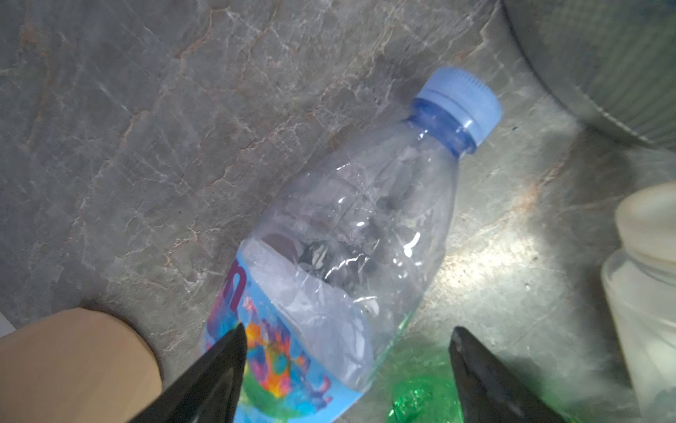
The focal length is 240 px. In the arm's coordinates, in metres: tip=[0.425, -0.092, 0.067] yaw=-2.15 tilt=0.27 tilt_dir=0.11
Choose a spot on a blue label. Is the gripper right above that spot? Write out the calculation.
Blue label: at (292, 391)
Where the gripper would land: (340, 345)
Error right in the picture ≈ -0.019 m
Error up in the picture ≈ -0.017 m
Picture right, in the arm's axes = (cos(yaw), sin(yaw)) = (cos(-2.15), sin(-2.15)) = (-0.547, -0.837)
Picture up, in the arm's axes = (-sin(yaw), cos(yaw)) = (0.837, -0.547)
Move = error right × picture right + error up × picture up = -0.019 × (-0.547, -0.837) + (-0.017) × (0.837, -0.547) = (-0.004, 0.025) m
Target = tip + move = (0.425, -0.092) + (-0.004, 0.025) = (0.421, -0.067) m
Length of the move = √((-0.004)² + 0.025²) = 0.025 m
Lined up (within 0.02 m)? 0.025 ≥ 0.02, so no
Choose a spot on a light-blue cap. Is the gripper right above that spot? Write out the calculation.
Light-blue cap: at (451, 89)
Where the gripper would land: (340, 345)
Error right in the picture ≈ 0.037 m
Error up in the picture ≈ 0.090 m
Picture right, in the arm's axes = (cos(yaw), sin(yaw)) = (cos(-2.15), sin(-2.15)) = (-0.547, -0.837)
Picture up, in the arm's axes = (-sin(yaw), cos(yaw)) = (0.837, -0.547)
Move = error right × picture right + error up × picture up = 0.037 × (-0.547, -0.837) + 0.090 × (0.837, -0.547) = (0.055, -0.080) m
Target = tip + move = (0.425, -0.092) + (0.055, -0.080) = (0.480, -0.172) m
Length of the move = √(0.055² + (-0.080)²) = 0.097 m
Lined up (within 0.02 m)? 0.097 ≥ 0.02, so no
